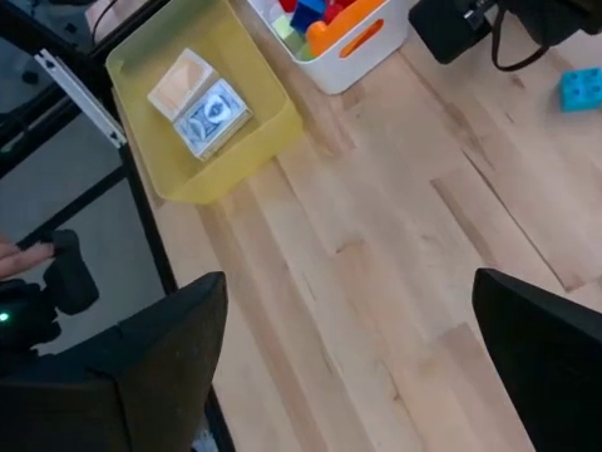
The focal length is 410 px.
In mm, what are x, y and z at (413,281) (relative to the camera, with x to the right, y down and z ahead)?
(111, 55, 399)

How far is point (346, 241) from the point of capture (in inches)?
17.18

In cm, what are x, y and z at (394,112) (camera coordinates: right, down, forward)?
(10.4, -12.6, 44.7)

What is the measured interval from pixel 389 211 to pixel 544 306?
1.153 ft

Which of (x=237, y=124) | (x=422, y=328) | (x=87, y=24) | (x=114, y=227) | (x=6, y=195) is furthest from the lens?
(x=6, y=195)

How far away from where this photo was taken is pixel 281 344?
44.1 centimetres

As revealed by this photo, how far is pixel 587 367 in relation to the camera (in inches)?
2.59

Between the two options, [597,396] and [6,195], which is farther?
[6,195]

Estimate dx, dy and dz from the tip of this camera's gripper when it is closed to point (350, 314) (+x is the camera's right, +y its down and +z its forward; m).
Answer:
(0.035, 0.073, 0.309)

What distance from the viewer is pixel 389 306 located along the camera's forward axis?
15.89 inches

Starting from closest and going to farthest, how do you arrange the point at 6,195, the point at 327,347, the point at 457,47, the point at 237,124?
the point at 457,47
the point at 327,347
the point at 237,124
the point at 6,195

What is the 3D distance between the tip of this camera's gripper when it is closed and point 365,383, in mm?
322

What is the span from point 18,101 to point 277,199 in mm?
2435

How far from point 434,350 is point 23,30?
24.28 inches

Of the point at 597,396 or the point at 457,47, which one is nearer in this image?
the point at 597,396

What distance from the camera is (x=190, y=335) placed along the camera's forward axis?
0.08 metres

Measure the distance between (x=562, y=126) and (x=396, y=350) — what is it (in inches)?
10.53

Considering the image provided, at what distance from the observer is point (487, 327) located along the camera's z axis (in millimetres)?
98

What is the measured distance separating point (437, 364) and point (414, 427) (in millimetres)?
61

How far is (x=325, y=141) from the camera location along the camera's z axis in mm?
475

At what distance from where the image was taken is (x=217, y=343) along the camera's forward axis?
99mm

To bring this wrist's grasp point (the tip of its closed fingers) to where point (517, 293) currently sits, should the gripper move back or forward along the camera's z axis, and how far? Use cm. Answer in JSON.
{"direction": "back", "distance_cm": 2.3}

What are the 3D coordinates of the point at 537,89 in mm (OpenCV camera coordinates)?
(236, -136, 391)

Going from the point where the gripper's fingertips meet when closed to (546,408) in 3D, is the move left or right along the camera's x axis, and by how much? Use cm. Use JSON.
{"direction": "right", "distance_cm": 3.2}

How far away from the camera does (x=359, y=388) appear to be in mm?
397

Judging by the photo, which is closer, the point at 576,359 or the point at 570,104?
the point at 576,359

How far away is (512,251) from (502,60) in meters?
0.20
